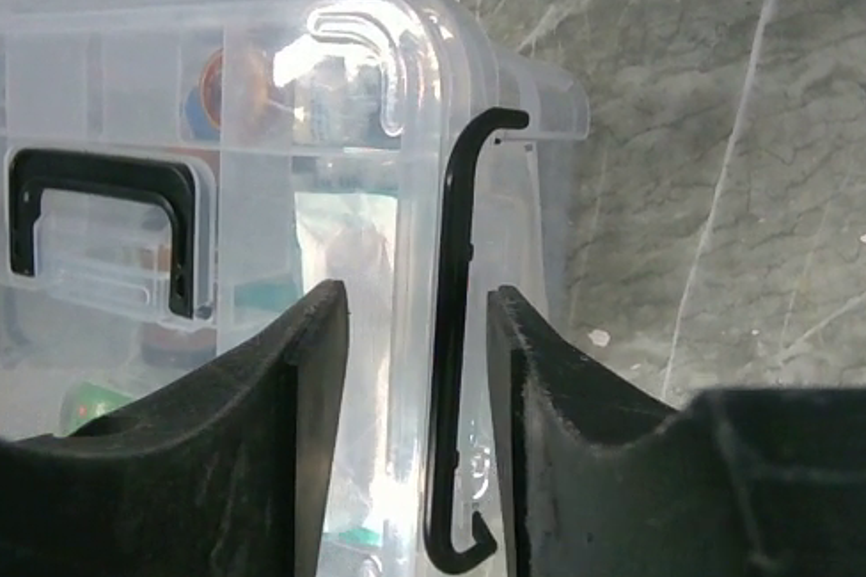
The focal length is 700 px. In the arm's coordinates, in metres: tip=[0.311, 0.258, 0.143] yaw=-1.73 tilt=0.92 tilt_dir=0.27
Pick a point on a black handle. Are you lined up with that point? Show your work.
Black handle: at (453, 561)
Spot straight below the gripper: (432, 293)
Gap right in the image ≈ 0.001 m
Gap up in the image ≈ -0.065 m
Image right, in the arm's axes = (cos(yaw), sin(yaw)) = (cos(-1.73), sin(-1.73)) = (-0.159, -0.987)
Image up, in the arm's axes = (-sin(yaw), cos(yaw)) = (0.987, -0.159)
Move = gap right * image right + gap up * image up = 0.001 * (-0.159, -0.987) + (-0.065) * (0.987, -0.159) = (-0.064, 0.009) m
New position = tip + move = (0.311, 0.258) + (-0.064, 0.009) = (0.247, 0.267) m
Distance to move = sqrt((-0.064)^2 + 0.009^2) = 0.065 m
Lined up (within 0.02 m)? 0.065 >= 0.02, so no
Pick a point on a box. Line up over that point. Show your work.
Box: at (137, 165)
Spot straight below the gripper: (432, 293)
Gap right in the image ≈ -0.086 m
Gap up in the image ≈ 0.027 m
Image right, in the arm's axes = (cos(yaw), sin(yaw)) = (cos(-1.73), sin(-1.73)) = (-0.159, -0.987)
Image up, in the arm's axes = (-sin(yaw), cos(yaw)) = (0.987, -0.159)
Move = gap right * image right + gap up * image up = -0.086 * (-0.159, -0.987) + 0.027 * (0.987, -0.159) = (0.040, 0.081) m
New position = tip + move = (0.311, 0.258) + (0.040, 0.081) = (0.351, 0.339) m
Distance to move = sqrt(0.040^2 + 0.081^2) = 0.090 m
Lined up to begin with (within 0.02 m)? 0.090 >= 0.02, so no
